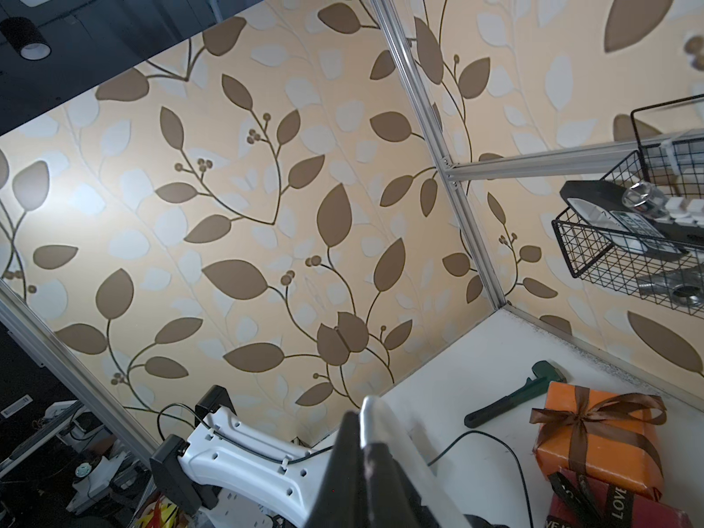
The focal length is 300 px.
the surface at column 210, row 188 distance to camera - 0.73 metres
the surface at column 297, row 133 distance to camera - 0.74 metres
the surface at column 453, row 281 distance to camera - 0.93 metres
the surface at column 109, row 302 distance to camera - 0.74 metres
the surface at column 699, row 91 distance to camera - 0.31 metres
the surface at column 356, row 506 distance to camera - 0.07 metres
